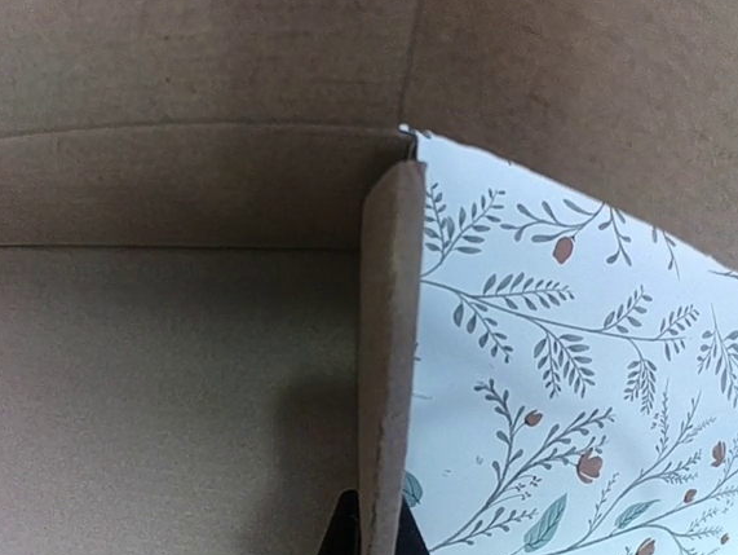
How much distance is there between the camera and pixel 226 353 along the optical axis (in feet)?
0.403

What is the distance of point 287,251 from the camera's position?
133 mm

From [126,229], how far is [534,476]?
6.14 inches

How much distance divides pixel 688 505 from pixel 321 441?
163 millimetres

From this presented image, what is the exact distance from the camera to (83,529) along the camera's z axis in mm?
103

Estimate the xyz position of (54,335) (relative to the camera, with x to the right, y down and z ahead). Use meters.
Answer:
(-0.101, 0.019, 0.117)

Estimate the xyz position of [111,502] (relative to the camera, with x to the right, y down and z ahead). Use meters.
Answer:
(-0.079, 0.069, 0.107)

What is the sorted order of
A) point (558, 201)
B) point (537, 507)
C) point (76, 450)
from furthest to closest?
point (558, 201) → point (537, 507) → point (76, 450)

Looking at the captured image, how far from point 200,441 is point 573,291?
13.3 centimetres

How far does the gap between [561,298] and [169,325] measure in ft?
0.426

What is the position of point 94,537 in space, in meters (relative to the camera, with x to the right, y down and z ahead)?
(-0.086, 0.082, 0.103)

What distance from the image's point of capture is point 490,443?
0.436 feet

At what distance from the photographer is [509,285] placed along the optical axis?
0.143 metres

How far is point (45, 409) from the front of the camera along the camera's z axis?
0.110 metres

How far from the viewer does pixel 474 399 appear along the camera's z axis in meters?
0.135

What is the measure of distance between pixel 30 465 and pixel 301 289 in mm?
110

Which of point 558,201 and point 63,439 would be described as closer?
point 63,439

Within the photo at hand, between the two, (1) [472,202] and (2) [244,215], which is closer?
(2) [244,215]

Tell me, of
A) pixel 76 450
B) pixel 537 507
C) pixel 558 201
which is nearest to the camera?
pixel 76 450

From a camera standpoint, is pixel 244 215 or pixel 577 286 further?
pixel 577 286

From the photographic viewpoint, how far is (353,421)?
123 mm

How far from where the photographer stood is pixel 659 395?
0.477 feet
